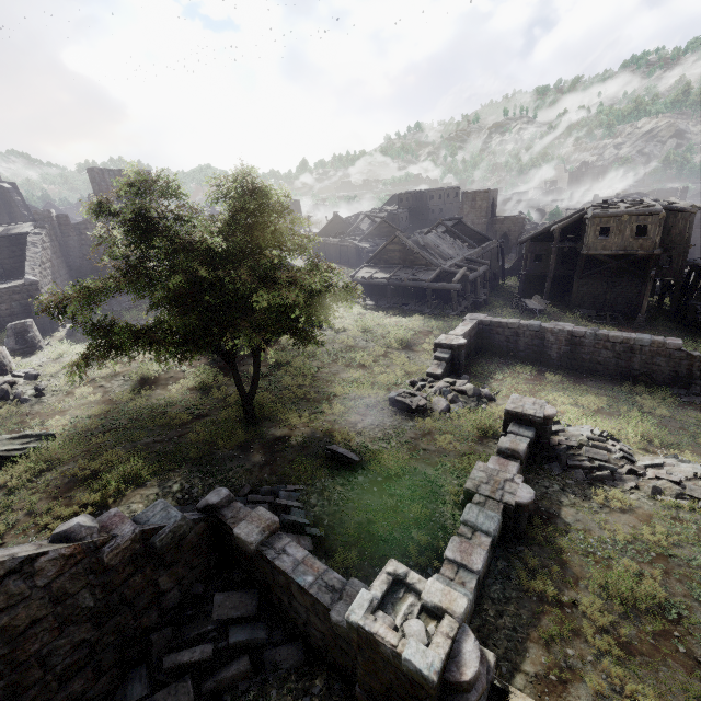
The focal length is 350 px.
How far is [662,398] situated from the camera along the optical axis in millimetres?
17484

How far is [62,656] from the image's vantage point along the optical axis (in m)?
5.54

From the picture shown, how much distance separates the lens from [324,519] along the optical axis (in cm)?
1036

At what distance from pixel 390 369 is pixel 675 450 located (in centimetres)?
1268

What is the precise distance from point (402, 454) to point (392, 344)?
37.7 ft

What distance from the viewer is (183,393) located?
17.5 m

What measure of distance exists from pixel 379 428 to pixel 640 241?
27.6m

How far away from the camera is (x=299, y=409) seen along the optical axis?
16.3m

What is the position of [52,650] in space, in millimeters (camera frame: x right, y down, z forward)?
(-4604, 4621, 5406)

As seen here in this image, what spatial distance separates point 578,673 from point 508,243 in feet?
217

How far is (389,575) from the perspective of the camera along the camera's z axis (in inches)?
223

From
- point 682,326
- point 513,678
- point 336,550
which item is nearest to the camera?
point 513,678

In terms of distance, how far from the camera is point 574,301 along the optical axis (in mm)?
32938

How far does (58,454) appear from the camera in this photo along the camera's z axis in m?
12.6

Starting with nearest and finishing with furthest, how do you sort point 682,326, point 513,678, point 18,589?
point 18,589 → point 513,678 → point 682,326

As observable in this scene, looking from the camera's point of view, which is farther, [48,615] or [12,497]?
[12,497]

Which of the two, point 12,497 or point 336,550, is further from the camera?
point 12,497

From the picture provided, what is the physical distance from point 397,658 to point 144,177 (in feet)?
39.5

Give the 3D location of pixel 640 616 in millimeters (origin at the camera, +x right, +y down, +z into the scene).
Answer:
(6151, 5639, 7441)

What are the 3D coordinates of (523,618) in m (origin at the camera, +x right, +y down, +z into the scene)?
(3.75, 5.81, 7.61)

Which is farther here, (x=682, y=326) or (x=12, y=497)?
(x=682, y=326)

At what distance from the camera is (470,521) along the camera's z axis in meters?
8.56

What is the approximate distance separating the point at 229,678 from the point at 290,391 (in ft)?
38.5
